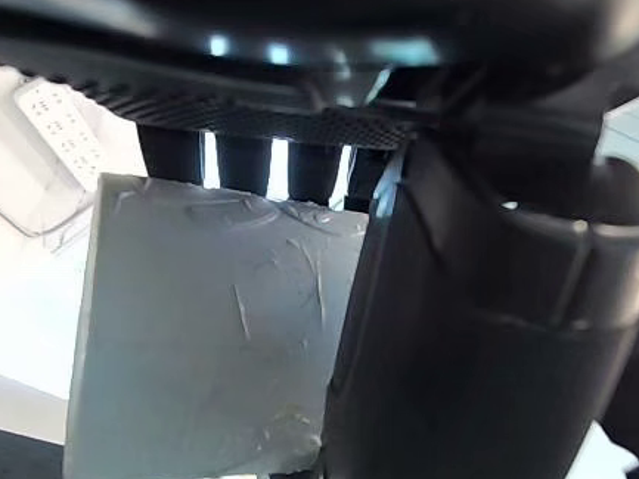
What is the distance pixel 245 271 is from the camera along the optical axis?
9.6 centimetres

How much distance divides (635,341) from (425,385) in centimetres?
4.8

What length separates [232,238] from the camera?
0.098 m

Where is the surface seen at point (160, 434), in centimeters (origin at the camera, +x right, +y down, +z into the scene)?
(-3.2, 4.0, 9.0)

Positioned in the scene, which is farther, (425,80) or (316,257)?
(316,257)

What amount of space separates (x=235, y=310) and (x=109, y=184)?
0.129ft

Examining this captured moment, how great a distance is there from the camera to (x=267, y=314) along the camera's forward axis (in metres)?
0.094

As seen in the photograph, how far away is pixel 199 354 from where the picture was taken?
0.092 meters

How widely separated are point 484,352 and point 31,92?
2.634ft

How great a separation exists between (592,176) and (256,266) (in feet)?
0.219

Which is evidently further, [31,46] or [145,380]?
[145,380]

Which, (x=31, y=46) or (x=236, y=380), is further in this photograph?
(x=236, y=380)

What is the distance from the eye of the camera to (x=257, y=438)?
94 millimetres

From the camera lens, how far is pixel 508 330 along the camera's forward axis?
4.9 centimetres

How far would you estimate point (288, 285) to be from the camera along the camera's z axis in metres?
0.097

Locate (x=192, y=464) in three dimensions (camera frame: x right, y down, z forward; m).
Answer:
(-0.026, 0.047, 0.093)

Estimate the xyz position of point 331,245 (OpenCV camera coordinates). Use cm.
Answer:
(0.3, 0.1, 10.3)

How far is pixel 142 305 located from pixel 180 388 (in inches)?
0.73

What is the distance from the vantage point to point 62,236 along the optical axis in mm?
865

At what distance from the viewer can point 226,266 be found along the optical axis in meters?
0.096
